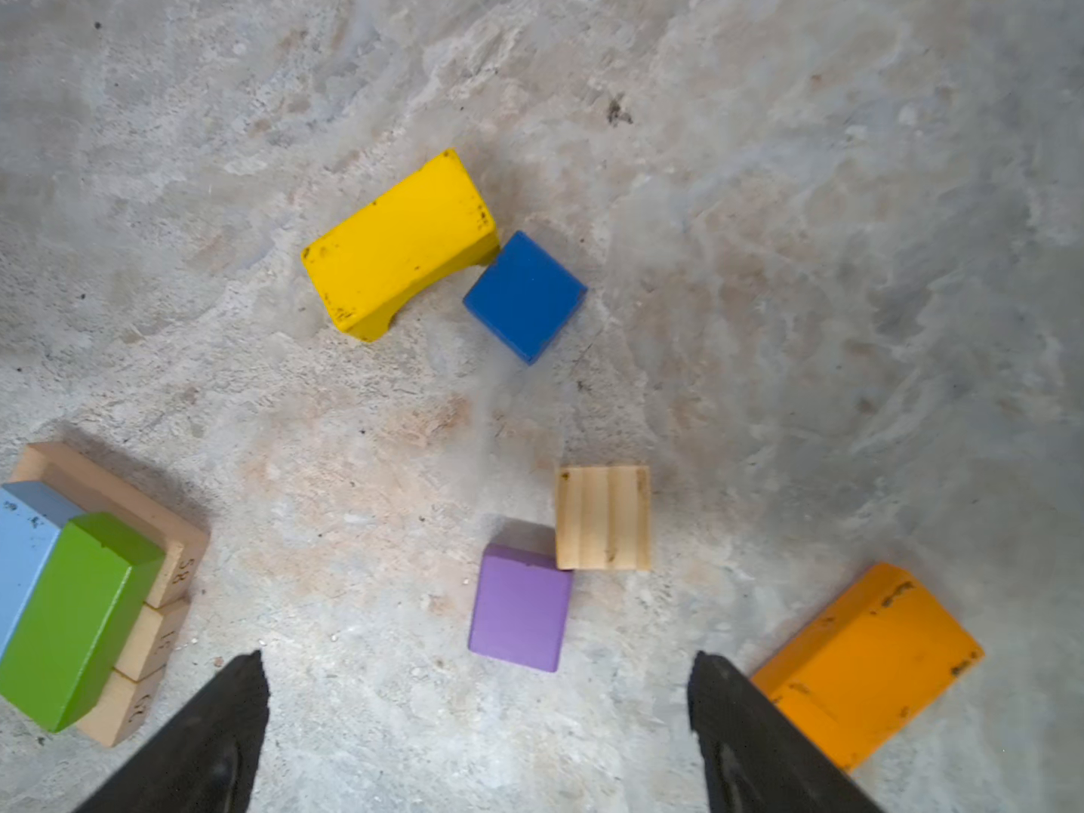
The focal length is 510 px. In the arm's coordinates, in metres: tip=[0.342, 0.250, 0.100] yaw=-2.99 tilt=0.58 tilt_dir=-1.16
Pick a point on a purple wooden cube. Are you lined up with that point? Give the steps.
Purple wooden cube: pixel (523, 591)
Where the gripper would land: (505, 587)
Gap right in the image ≈ 0.006 m
Gap up in the image ≈ -0.001 m
Image right, in the arm's axes = (cos(yaw), sin(yaw)) = (cos(-2.99), sin(-2.99)) = (-0.989, -0.151)
Image up, in the arm's axes = (-sin(yaw), cos(yaw)) = (0.151, -0.989)
Move = gap right × image right + gap up × image up = 0.006 × (-0.989, -0.151) + (-0.001) × (0.151, -0.989) = (-0.006, 0.000) m
Target = tip + move = (0.342, 0.250) + (-0.006, 0.000) = (0.336, 0.250) m
Length of the move = √((-0.006)² + 0.000²) = 0.006 m
Lined up (within 0.02 m)? 0.006 < 0.02, so yes
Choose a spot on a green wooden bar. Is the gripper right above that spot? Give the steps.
Green wooden bar: pixel (100, 572)
Where the gripper would land: (505, 587)
Gap right in the image ≈ -0.131 m
Gap up in the image ≈ 0.004 m
Image right, in the arm's axes = (cos(yaw), sin(yaw)) = (cos(-2.99), sin(-2.99)) = (-0.989, -0.151)
Image up, in the arm's axes = (-sin(yaw), cos(yaw)) = (0.151, -0.989)
Move = gap right × image right + gap up × image up = -0.131 × (-0.989, -0.151) + 0.004 × (0.151, -0.989) = (0.130, 0.016) m
Target = tip + move = (0.342, 0.250) + (0.130, 0.016) = (0.472, 0.266) m
Length of the move = √(0.130² + 0.016²) = 0.131 m
Lined up (within 0.02 m)? 0.131 ≥ 0.02, so no
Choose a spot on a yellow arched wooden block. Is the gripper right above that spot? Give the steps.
Yellow arched wooden block: pixel (422, 232)
Where the gripper would land: (505, 587)
Gap right in the image ≈ -0.023 m
Gap up in the image ≈ 0.104 m
Image right, in the arm's axes = (cos(yaw), sin(yaw)) = (cos(-2.99), sin(-2.99)) = (-0.989, -0.151)
Image up, in the arm's axes = (-sin(yaw), cos(yaw)) = (0.151, -0.989)
Move = gap right × image right + gap up × image up = -0.023 × (-0.989, -0.151) + 0.104 × (0.151, -0.989) = (0.038, -0.099) m
Target = tip + move = (0.342, 0.250) + (0.038, -0.099) = (0.380, 0.151) m
Length of the move = √(0.038² + (-0.099)²) = 0.106 m
Lined up (within 0.02 m)? 0.106 ≥ 0.02, so no
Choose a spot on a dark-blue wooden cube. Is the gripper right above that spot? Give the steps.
Dark-blue wooden cube: pixel (523, 298)
Where the gripper would land: (505, 587)
Gap right in the image ≈ 0.007 m
Gap up in the image ≈ 0.087 m
Image right, in the arm's axes = (cos(yaw), sin(yaw)) = (cos(-2.99), sin(-2.99)) = (-0.989, -0.151)
Image up, in the arm's axes = (-sin(yaw), cos(yaw)) = (0.151, -0.989)
Move = gap right × image right + gap up × image up = 0.007 × (-0.989, -0.151) + 0.087 × (0.151, -0.989) = (0.006, -0.087) m
Target = tip + move = (0.342, 0.250) + (0.006, -0.087) = (0.348, 0.163) m
Length of the move = √(0.006² + (-0.087)²) = 0.087 m
Lined up (within 0.02 m)? 0.087 ≥ 0.02, so no
